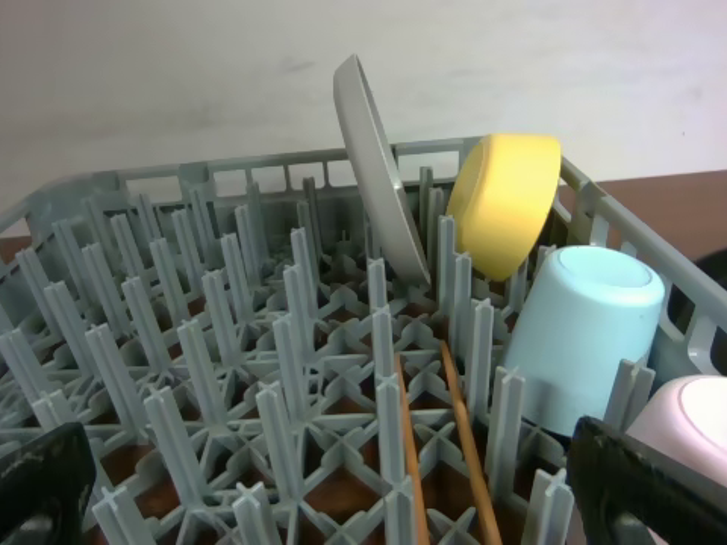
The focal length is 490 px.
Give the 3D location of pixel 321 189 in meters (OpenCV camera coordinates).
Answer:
(-0.043, -0.083, 0.494)

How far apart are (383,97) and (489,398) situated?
37.6 cm

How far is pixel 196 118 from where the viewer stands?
0.560 metres

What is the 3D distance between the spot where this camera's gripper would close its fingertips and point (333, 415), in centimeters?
21.6

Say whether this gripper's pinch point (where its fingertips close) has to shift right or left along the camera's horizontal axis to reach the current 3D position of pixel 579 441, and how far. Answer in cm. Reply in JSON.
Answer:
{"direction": "right", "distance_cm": 4.7}

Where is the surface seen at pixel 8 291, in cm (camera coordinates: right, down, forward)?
(-29.3, 1.6, 38.5)

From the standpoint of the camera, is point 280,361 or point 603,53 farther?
point 603,53

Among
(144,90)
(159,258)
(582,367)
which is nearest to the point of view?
(582,367)

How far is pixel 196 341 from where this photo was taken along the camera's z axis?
0.903 feet

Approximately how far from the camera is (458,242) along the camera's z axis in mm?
371

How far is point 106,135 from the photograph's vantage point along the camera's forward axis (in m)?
0.562

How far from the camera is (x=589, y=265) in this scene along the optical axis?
0.847 feet

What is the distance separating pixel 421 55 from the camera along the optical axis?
0.543 meters

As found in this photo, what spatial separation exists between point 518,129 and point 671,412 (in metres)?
0.475

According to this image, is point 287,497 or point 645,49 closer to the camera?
point 287,497

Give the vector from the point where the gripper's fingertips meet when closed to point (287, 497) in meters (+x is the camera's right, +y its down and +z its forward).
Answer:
(-0.033, 0.083, 0.157)

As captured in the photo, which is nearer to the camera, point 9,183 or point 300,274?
point 300,274

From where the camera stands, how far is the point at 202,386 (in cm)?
28.4

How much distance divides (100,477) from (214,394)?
75 mm

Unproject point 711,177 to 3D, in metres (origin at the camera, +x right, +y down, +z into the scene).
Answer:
(0.417, -0.114, 0.612)

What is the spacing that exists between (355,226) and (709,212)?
374 millimetres

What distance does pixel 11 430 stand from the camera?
29.4cm

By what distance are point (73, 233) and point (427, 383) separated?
1.177 ft

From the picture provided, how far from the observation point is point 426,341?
35.9cm

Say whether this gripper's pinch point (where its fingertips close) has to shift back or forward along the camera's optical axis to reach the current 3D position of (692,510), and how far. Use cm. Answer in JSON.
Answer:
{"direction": "back", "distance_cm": 2.8}

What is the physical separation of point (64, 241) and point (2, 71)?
24.7cm

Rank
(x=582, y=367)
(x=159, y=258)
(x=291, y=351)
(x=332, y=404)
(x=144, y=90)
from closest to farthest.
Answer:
(x=582, y=367)
(x=291, y=351)
(x=332, y=404)
(x=159, y=258)
(x=144, y=90)
